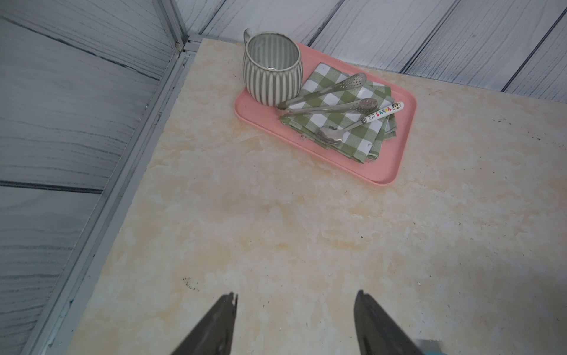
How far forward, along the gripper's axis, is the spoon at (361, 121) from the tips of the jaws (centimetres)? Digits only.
30
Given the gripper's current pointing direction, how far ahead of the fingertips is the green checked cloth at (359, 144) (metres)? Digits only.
0.27
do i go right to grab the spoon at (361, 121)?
yep
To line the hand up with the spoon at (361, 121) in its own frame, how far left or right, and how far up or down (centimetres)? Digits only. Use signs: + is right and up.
13, 3
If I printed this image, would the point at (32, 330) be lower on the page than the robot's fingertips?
yep
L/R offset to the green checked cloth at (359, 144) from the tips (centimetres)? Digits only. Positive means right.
12
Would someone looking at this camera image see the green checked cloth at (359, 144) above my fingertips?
yep
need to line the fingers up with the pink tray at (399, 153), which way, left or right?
right
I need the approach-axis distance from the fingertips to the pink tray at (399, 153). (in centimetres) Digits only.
27
